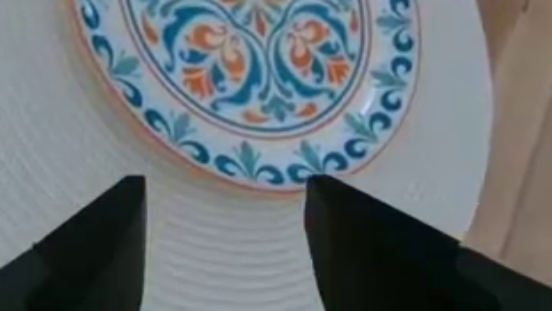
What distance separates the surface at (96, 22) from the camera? The depth is 9.4 inches.
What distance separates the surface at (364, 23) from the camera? The depth is 13.2 inches.
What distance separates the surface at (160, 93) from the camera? The depth is 10.0 inches.
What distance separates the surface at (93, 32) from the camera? The depth is 9.2 inches.
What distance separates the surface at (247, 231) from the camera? The depth is 11.0 inches.
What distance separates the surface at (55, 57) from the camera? The depth is 9.3 inches.
